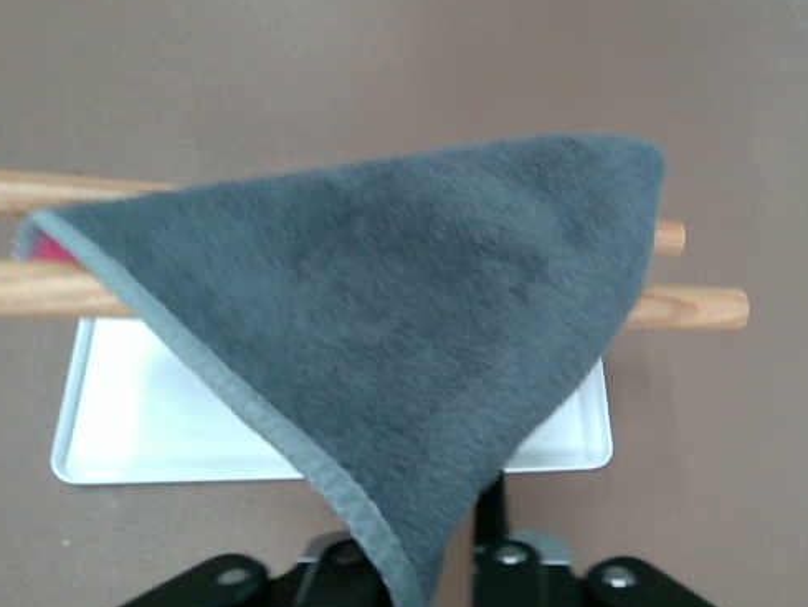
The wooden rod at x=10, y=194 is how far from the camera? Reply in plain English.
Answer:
Measured from the camera, the wooden rod at x=10, y=194 is 0.152 m away.
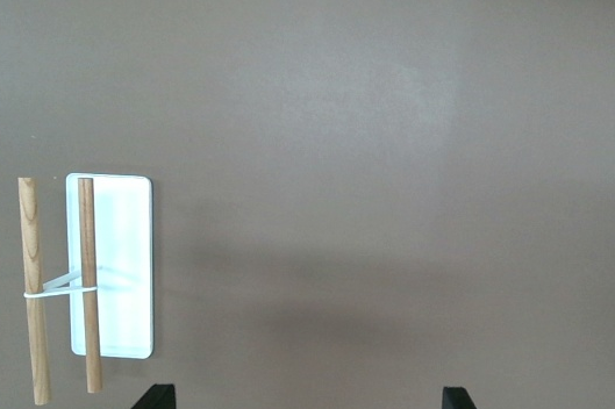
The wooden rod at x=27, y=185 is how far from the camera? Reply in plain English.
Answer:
Measured from the camera, the wooden rod at x=27, y=185 is 0.402 m away.
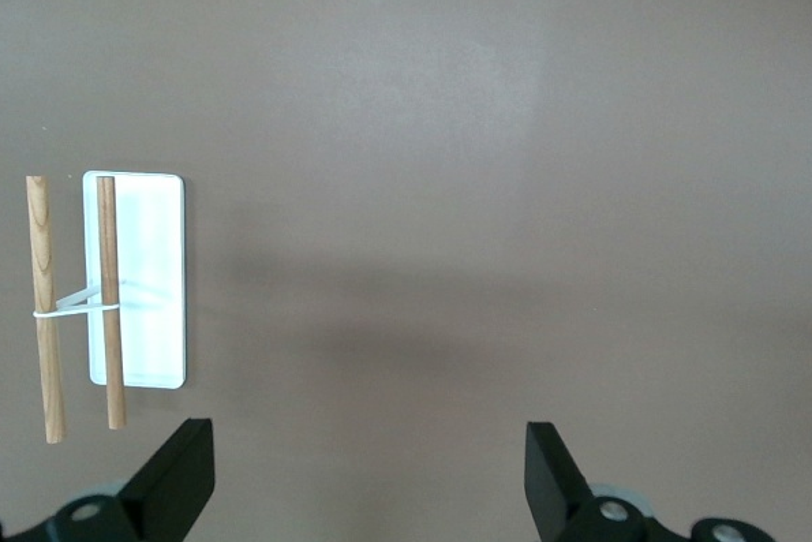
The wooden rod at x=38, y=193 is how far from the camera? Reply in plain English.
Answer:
Measured from the camera, the wooden rod at x=38, y=193 is 0.404 m away.
